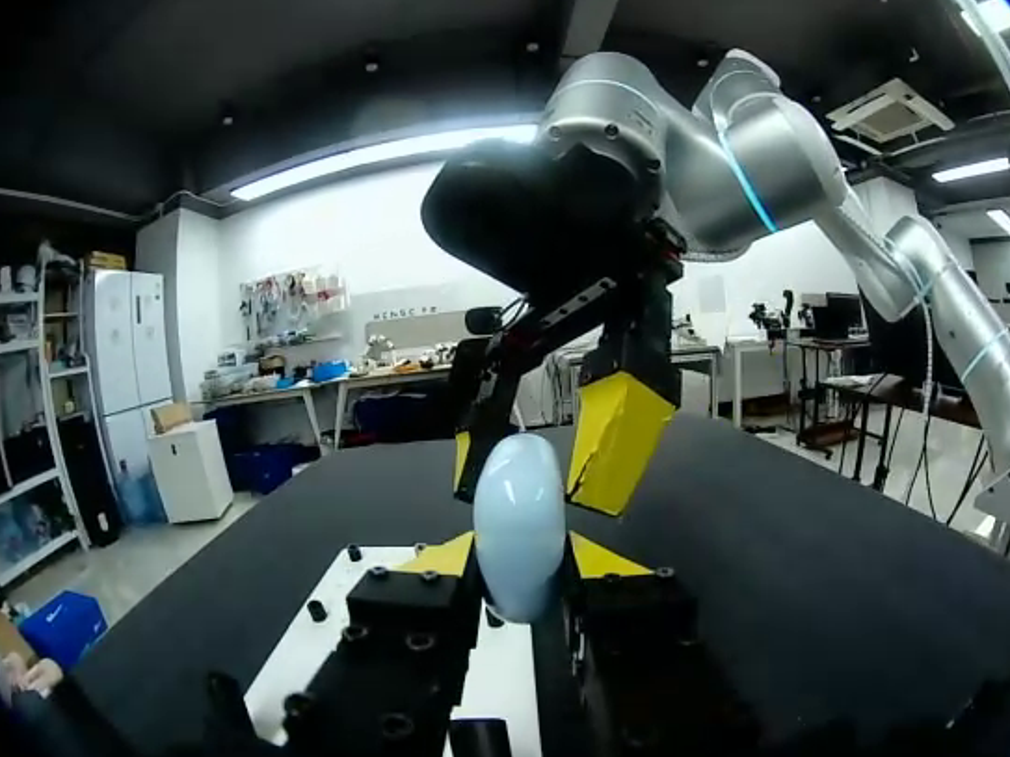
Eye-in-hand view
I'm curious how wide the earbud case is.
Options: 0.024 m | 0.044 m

0.024 m

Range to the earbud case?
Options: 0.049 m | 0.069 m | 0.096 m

0.096 m

